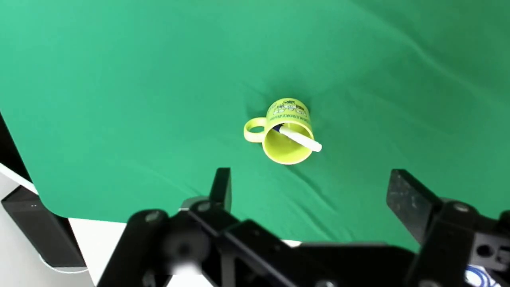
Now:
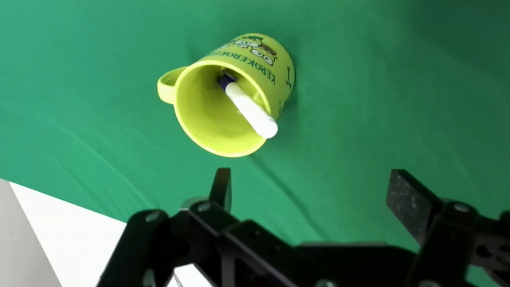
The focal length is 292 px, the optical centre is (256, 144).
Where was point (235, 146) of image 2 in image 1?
[292, 158]
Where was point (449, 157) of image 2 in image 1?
[391, 146]
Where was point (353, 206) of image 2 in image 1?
[347, 182]
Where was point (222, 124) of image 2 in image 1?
[279, 148]
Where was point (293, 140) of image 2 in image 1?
hidden
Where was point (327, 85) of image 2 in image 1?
[327, 119]
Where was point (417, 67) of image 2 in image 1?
[370, 106]
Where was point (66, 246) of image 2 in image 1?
hidden
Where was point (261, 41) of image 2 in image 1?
[295, 103]
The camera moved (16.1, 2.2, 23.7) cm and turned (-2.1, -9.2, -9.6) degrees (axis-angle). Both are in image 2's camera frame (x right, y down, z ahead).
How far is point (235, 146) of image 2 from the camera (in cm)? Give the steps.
In image 1: (292, 158)
Lens distortion: small
Without the rotation = (292, 158) rotated by (2.1, 9.2, 9.6) degrees = (339, 158)
Shift in x = 339 - 235 = 104 px
Pixels from centre = 339 - 256 = 83 px
Depth = (focal length * move right - pixels from centre * move ahead) / shift = (292 * 16.1 - 83 * 23.7) / 104 = (4701.2 - 1967.1) / 104 = 2734.1 / 104 = 26.3 cm
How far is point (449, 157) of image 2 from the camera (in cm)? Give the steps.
In image 1: (391, 146)
Lens distortion: small
Without the rotation = (391, 146) rotated by (2.1, 9.2, 9.6) degrees = (451, 164)
Shift in y = 164 - 157 = 7 px, too small to triangulate
Estimated depth ~ 29.4 cm
